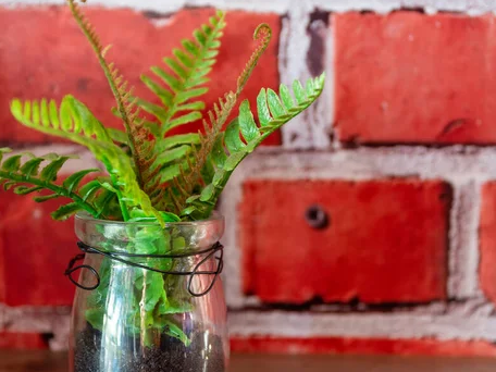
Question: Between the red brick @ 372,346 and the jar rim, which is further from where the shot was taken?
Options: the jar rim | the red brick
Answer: the red brick

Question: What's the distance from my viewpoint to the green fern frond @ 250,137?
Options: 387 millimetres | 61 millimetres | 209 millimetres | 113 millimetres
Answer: 387 millimetres

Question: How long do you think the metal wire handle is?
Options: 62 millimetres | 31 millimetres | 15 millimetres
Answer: 62 millimetres

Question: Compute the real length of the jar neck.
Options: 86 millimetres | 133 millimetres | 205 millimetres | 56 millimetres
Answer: 56 millimetres

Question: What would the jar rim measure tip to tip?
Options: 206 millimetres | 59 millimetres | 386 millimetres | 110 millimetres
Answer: 59 millimetres

